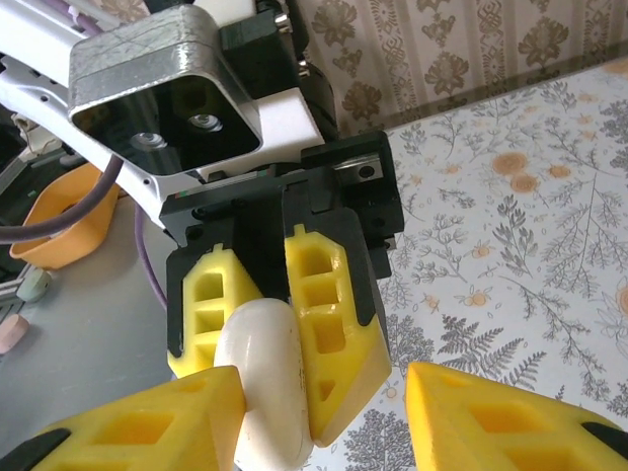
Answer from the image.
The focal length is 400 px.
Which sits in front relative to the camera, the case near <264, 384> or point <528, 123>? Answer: the case near <264, 384>
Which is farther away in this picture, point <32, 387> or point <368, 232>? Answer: point <32, 387>
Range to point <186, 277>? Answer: 13.7 centimeters
